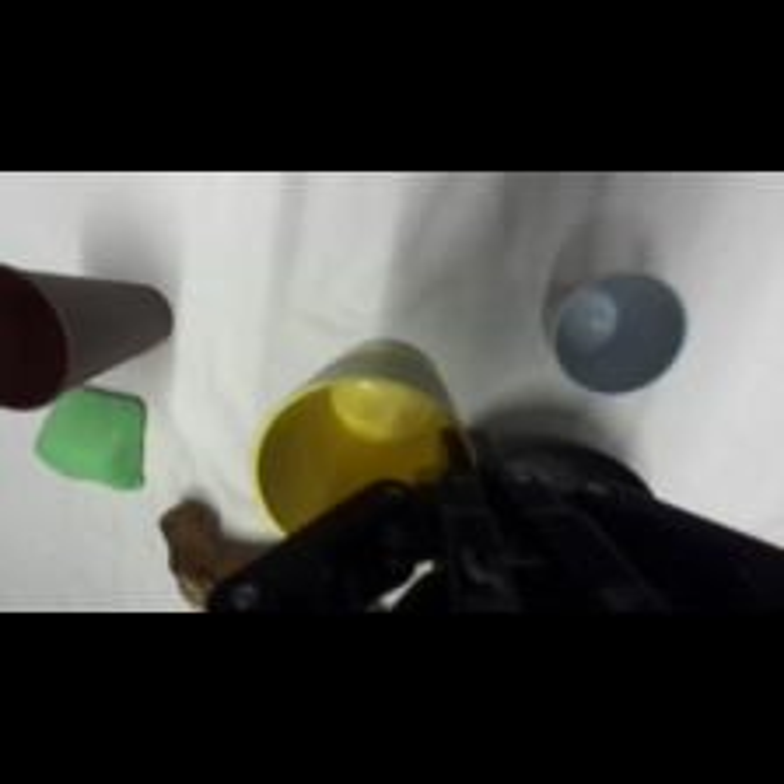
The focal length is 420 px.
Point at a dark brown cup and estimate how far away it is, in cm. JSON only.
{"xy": [78, 330], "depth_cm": 26.0}
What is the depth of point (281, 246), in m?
0.348
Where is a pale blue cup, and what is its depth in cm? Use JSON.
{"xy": [617, 330], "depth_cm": 32.1}
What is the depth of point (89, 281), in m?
0.297
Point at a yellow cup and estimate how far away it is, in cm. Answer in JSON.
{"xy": [351, 446], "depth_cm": 20.5}
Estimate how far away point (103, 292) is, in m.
0.299
